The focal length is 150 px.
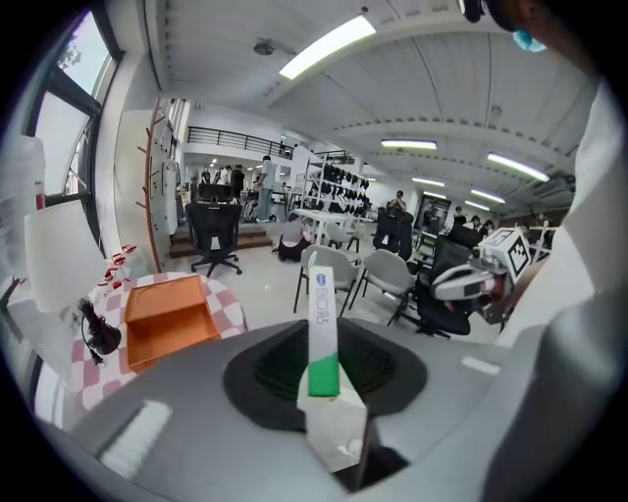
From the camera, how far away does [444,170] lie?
3.107 metres

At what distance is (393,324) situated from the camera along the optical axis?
1.344 meters

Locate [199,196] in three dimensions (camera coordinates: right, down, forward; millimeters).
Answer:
(-1026, -459, 1065)

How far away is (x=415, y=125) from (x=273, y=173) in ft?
9.658

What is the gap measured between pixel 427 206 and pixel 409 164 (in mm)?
1676

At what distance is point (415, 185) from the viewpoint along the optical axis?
14.609 feet

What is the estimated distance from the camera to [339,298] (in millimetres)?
1654

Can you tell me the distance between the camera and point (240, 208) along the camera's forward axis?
1306 millimetres

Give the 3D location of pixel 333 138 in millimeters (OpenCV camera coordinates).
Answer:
(434, -2798, 3235)

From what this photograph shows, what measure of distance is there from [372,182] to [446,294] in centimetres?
575.8

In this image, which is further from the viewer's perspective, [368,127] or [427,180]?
[427,180]

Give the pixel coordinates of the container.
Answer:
[169, 317]

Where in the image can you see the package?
[323, 338]

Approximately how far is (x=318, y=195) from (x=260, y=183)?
128.6 centimetres

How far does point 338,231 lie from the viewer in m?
1.907

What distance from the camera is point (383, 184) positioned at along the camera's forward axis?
191.02 inches

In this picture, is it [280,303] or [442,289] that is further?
[280,303]

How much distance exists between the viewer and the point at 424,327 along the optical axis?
3.802 feet

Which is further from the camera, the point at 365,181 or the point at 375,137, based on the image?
the point at 365,181
